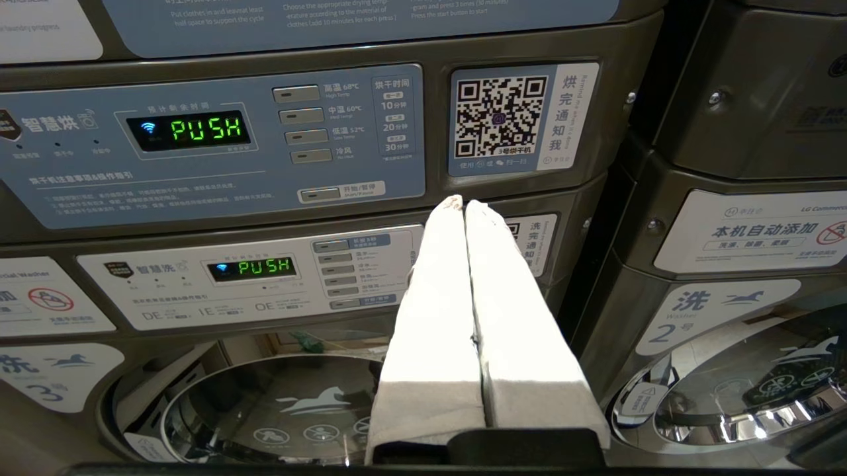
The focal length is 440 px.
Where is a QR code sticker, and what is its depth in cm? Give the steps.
Position in the image: (498, 101)
Edge pixels: (455, 118), (541, 115)
Span in pixels = sqrt((541 - 455)^2 + (118 - 115)^2) = 86 px
Actual span ≈ 6.4 cm
Depth = focal length * actual span / span in pixels = 440 * 6.4 / 86 = 32.7 cm
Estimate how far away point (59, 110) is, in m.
0.265
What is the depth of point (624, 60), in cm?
30.1
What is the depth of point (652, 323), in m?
0.538
